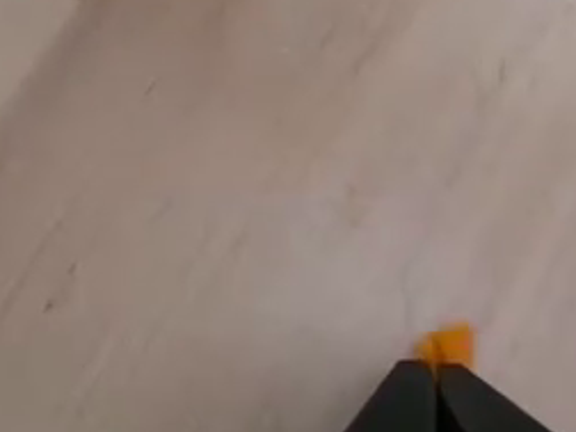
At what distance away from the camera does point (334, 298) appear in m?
0.101

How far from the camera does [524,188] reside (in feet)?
0.354

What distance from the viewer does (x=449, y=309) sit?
0.334 ft

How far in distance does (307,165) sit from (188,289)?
0.024 metres

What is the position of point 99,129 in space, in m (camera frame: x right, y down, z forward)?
(-0.025, -0.012, 0.105)

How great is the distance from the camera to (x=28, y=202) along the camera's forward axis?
101mm

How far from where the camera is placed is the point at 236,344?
3.86 inches

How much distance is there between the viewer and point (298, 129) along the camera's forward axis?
0.107 meters

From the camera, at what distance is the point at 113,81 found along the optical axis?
107 mm

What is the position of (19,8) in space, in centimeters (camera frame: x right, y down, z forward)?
(-3.7, -2.8, 10.8)

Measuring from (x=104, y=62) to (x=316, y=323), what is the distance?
4.7 centimetres

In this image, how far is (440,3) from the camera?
115 mm

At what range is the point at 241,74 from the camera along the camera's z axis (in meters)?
0.109

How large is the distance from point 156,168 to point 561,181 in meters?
0.059

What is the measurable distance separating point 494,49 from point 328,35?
0.085 ft

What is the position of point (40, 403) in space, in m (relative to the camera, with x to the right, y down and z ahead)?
(-0.031, 0.024, 0.094)

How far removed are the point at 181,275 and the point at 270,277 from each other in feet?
0.039

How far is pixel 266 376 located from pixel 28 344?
1.19 inches
